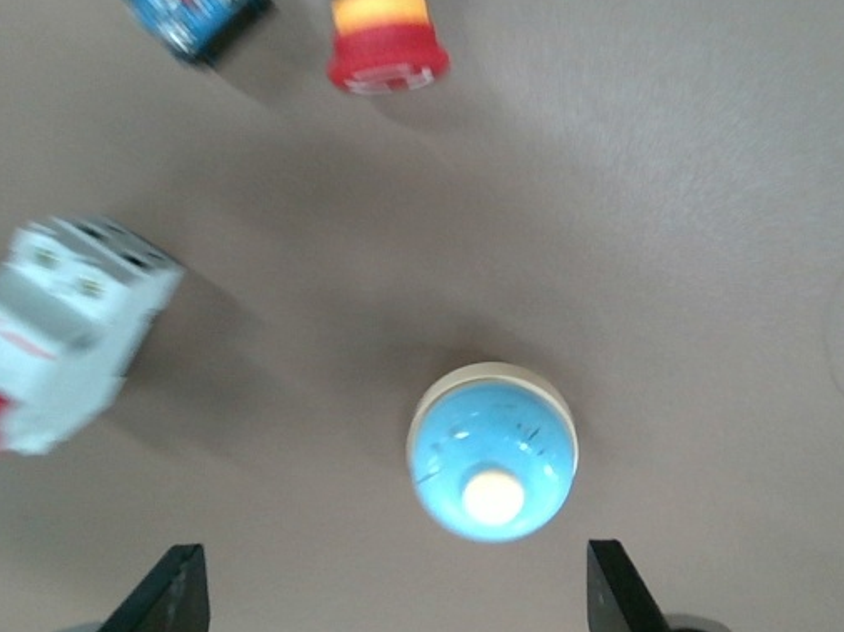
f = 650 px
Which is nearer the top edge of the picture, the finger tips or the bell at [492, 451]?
the bell at [492, 451]
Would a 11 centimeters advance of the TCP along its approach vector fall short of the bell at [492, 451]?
no
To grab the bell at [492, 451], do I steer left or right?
right
